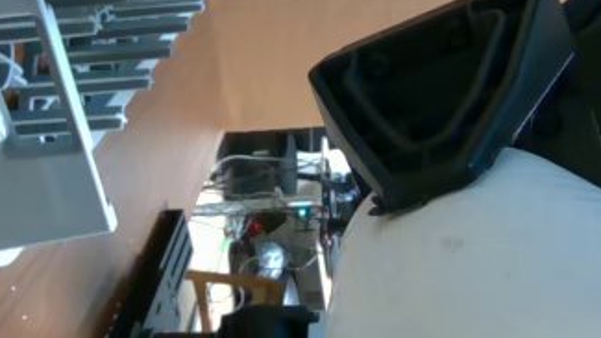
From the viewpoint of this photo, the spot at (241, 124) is 1.015 meters away.
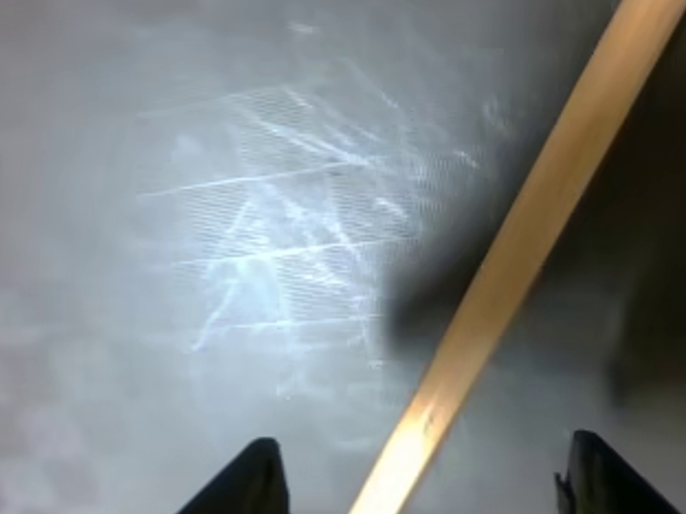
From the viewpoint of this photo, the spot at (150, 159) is 0.118 meters away.
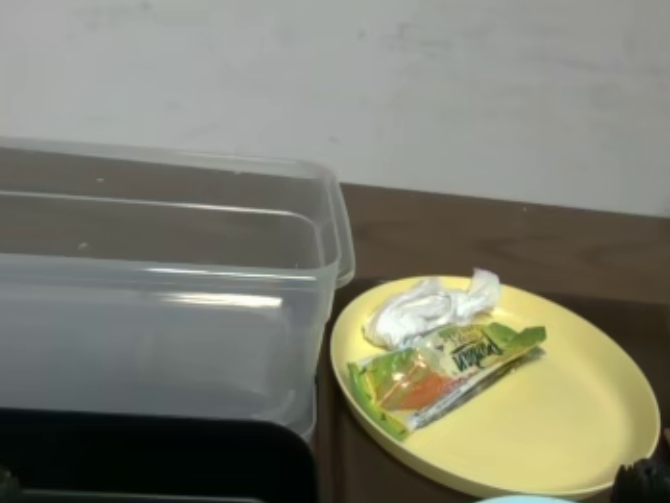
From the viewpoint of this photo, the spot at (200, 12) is 0.540 meters away.
